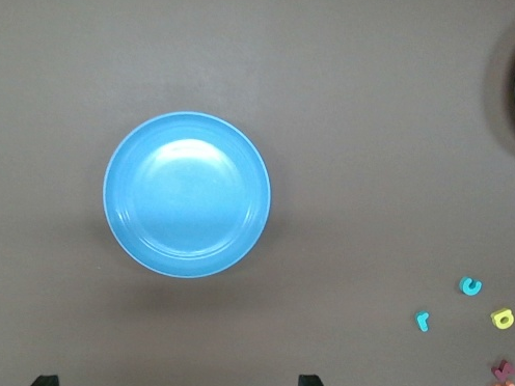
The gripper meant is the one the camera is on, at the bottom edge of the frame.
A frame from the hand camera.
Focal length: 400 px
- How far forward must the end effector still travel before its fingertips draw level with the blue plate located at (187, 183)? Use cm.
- approx. 33.6 centimetres
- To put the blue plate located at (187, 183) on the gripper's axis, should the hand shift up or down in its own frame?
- up
